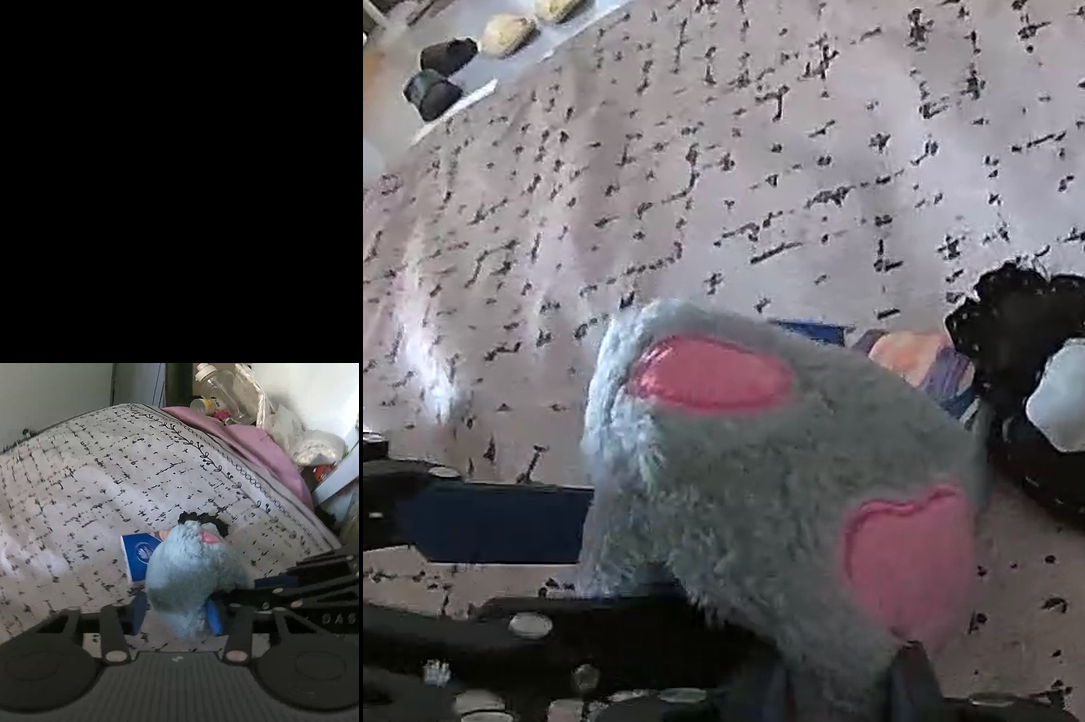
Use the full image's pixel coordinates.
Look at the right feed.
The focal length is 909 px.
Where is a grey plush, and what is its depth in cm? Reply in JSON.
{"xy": [780, 478], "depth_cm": 13.7}
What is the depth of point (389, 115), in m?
2.15
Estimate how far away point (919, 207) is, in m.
0.28
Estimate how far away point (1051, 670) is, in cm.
18.5
